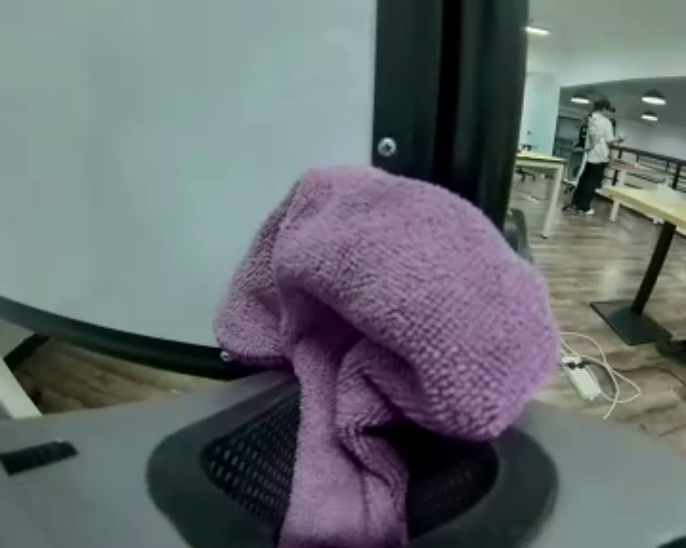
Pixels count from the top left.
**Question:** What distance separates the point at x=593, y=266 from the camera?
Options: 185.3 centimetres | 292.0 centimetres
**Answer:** 185.3 centimetres

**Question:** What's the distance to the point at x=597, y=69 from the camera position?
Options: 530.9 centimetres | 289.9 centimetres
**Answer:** 289.9 centimetres

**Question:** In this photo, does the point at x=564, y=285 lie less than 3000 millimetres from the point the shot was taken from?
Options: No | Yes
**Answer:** Yes

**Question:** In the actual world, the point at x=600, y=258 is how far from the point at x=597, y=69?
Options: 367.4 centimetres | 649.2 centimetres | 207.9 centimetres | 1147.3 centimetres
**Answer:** 367.4 centimetres

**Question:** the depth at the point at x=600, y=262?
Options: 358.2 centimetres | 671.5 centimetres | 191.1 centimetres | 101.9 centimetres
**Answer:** 191.1 centimetres

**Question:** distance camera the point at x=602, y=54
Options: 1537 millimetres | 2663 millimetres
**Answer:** 2663 millimetres

